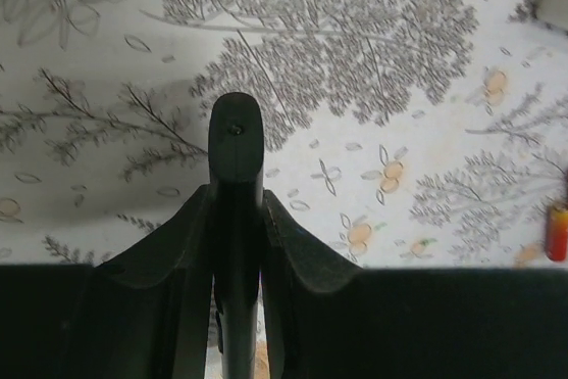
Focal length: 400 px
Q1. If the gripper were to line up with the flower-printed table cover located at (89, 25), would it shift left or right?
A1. Left

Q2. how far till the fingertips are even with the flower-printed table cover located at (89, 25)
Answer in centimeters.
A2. Roughly 2.9 cm

